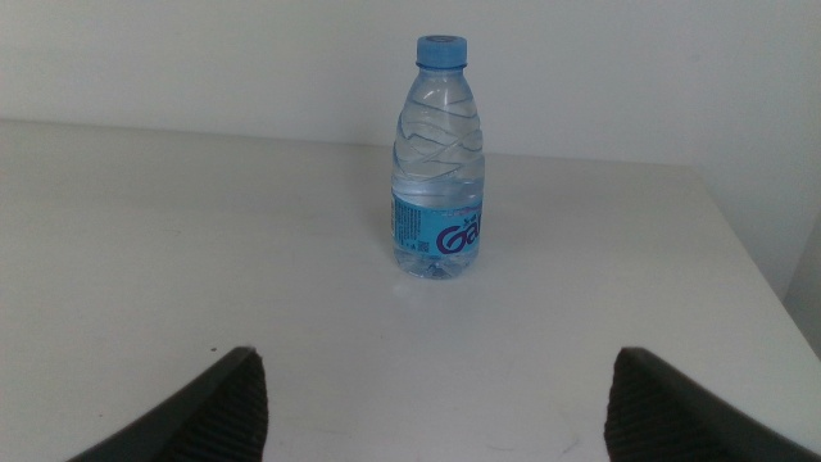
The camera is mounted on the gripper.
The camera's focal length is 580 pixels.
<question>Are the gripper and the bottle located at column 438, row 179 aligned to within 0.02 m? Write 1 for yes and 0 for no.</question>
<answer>0</answer>
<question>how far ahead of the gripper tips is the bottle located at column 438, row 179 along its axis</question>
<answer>about 270 mm</answer>
